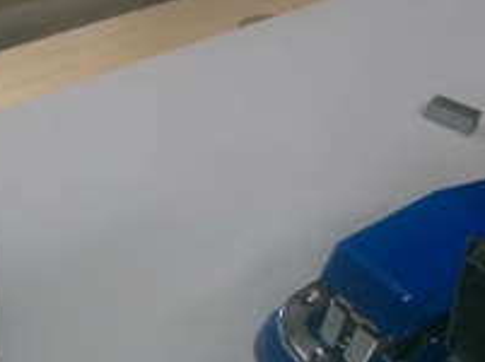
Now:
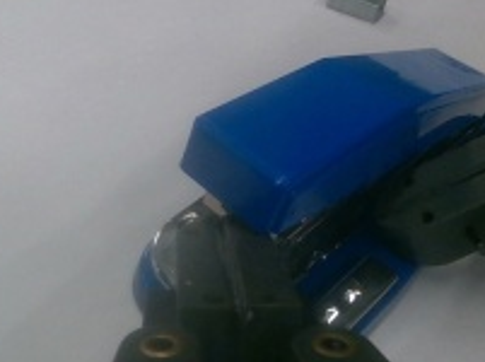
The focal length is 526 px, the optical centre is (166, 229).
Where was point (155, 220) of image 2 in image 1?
[277, 295]
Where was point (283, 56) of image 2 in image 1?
[385, 159]
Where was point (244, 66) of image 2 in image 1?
[351, 165]
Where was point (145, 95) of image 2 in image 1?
[263, 183]
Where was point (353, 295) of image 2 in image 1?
out of view
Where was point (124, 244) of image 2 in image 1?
[247, 312]
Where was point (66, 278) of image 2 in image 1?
[197, 336]
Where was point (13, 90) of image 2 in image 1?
[149, 169]
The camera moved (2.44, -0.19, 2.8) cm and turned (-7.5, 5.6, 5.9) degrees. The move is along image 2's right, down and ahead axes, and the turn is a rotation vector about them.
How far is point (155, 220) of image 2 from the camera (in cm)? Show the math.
In image 1: (277, 295)
Lens distortion: small
Without the rotation = (277, 295) rotated by (7.5, -5.6, -5.9) degrees = (226, 217)
Shift in x = 226 - 155 = 71 px
Pixels from centre = 226 - 166 = 60 px
Depth = (focal length * move right - pixels from centre * move ahead) / shift = (526 * 2.44 - 60 * 2.8) / 71 = (1283.44 - 168) / 71 = 1115.44 / 71 = 15.7 cm
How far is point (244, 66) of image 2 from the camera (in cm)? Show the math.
In image 1: (351, 165)
Lens distortion: small
Without the rotation = (351, 165) rotated by (7.5, -5.6, -5.9) degrees = (288, 80)
Shift in x = 288 - 244 = 44 px
Pixels from centre = 288 - 166 = 122 px
Depth = (focal length * move right - pixels from centre * move ahead) / shift = (526 * 2.44 - 122 * 2.8) / 44 = (1283.44 - 341.6) / 44 = 941.84 / 44 = 21.4 cm
